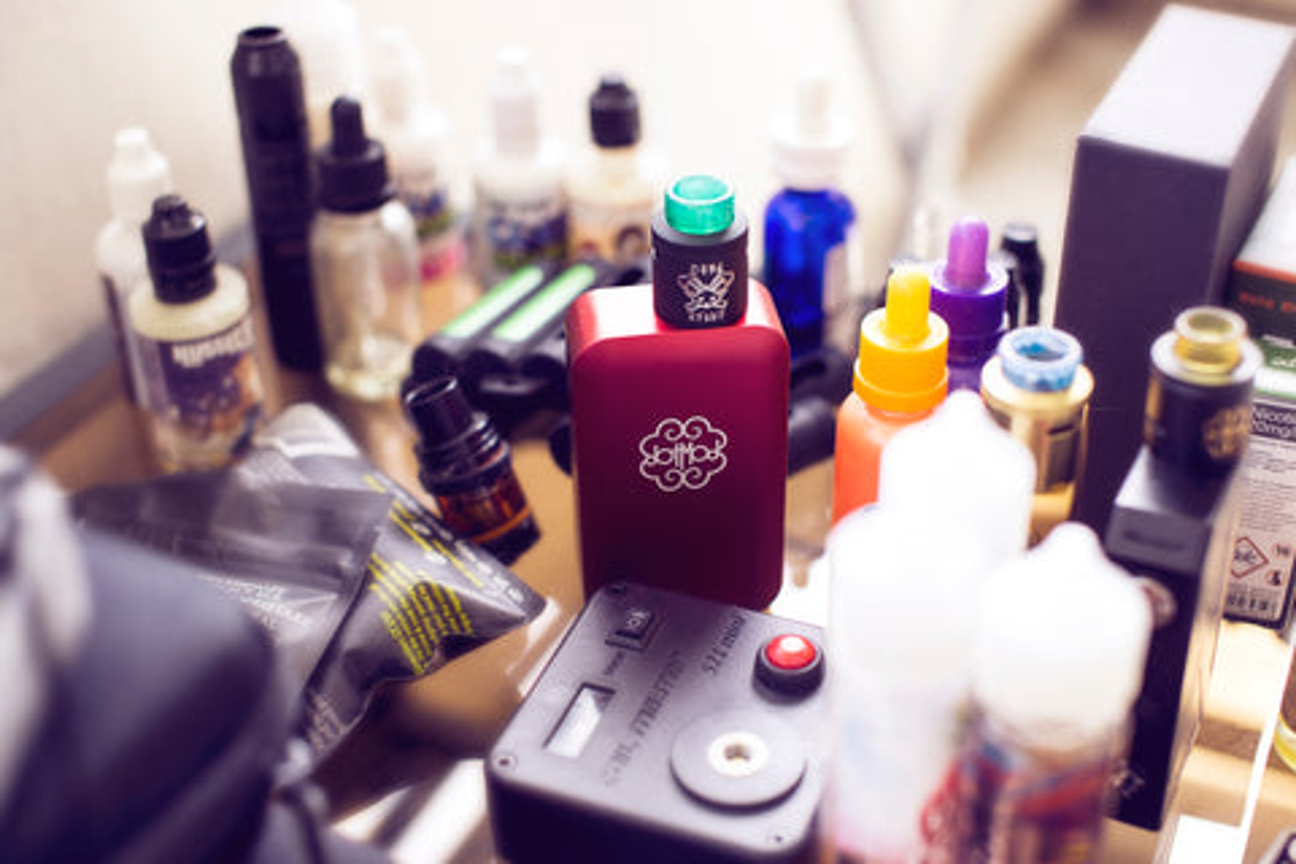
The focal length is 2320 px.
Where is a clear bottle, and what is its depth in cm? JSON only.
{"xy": [363, 263], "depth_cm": 81.8}
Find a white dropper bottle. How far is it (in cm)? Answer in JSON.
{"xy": [128, 238], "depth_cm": 77.0}
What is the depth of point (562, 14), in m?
0.972
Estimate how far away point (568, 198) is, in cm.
83.8
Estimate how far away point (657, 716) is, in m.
0.635
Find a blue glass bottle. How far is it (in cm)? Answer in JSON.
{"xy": [808, 217], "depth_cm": 79.6}
